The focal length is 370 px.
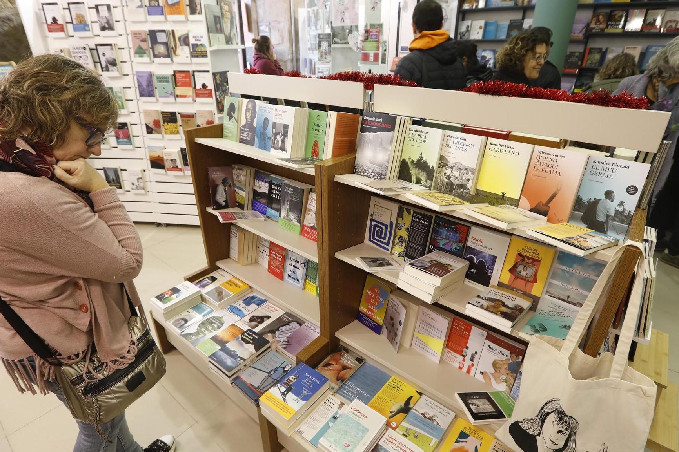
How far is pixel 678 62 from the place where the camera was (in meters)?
2.58

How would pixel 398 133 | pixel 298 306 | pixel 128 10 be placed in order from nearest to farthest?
pixel 398 133
pixel 298 306
pixel 128 10

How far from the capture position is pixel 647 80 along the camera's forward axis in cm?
281

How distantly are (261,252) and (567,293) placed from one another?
6.21 feet

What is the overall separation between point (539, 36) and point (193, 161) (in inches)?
96.5

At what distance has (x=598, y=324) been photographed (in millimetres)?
1096

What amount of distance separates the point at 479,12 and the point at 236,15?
3680 mm

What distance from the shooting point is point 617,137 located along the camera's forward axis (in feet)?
3.82

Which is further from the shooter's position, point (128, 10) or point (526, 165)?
point (128, 10)

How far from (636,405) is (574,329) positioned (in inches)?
8.3

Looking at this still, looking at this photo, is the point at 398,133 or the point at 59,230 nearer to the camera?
the point at 59,230

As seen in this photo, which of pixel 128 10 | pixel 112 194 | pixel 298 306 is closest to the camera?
pixel 112 194

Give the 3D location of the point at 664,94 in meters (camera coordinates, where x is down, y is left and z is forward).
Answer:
(-0.99, -2.46, 2.85)

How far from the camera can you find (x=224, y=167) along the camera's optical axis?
8.11 ft

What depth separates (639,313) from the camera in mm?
1156

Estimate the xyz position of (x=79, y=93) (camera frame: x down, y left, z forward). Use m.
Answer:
(-0.37, 0.74, 1.04)

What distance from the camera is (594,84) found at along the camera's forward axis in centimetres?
358

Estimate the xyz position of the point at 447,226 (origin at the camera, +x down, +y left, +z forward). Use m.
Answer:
(0.00, -0.47, 1.63)

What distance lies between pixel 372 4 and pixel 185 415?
5.31 meters

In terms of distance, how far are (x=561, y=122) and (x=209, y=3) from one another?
10.6 ft

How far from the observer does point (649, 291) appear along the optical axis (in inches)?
45.0

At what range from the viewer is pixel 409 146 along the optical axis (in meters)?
1.58
